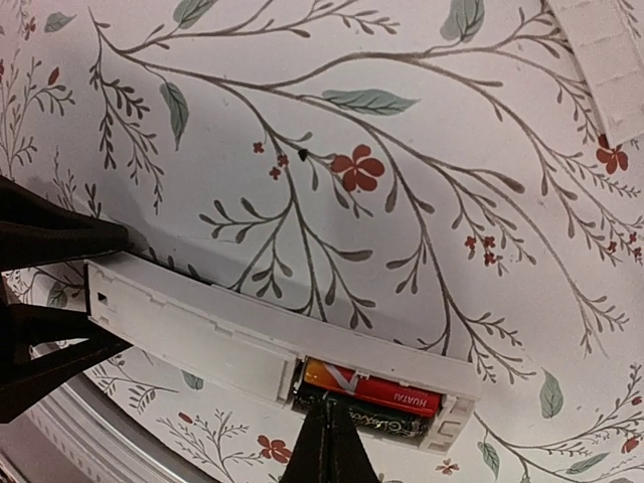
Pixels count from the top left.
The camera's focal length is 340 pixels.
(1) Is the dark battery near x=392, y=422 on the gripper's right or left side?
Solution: Right
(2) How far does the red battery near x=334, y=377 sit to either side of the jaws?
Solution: 0.2 cm right
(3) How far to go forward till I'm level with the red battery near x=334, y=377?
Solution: Approx. 0.9 cm
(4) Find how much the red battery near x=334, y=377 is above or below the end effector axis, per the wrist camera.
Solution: 0.7 cm up
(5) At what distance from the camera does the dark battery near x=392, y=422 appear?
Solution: Approx. 9.7 cm
